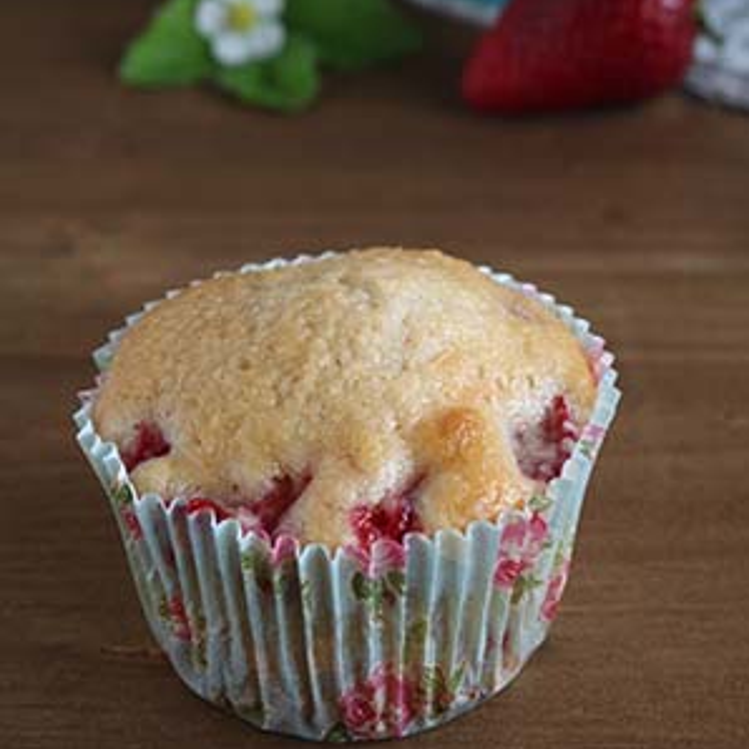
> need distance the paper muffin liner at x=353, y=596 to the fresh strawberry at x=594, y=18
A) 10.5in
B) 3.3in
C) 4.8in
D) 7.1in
D
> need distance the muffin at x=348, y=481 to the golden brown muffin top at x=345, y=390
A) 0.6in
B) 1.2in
A
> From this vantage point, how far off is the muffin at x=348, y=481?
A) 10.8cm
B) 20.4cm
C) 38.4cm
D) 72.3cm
C
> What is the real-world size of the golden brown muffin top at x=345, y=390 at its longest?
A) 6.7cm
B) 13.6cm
A
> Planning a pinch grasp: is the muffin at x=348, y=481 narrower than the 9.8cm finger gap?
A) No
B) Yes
B
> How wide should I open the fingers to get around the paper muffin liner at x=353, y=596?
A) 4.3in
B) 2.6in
B
